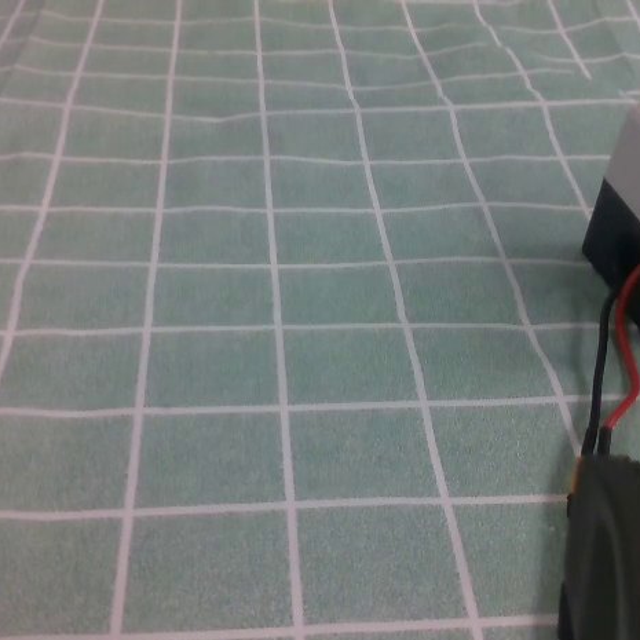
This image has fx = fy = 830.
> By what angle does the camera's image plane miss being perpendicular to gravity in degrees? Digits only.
48
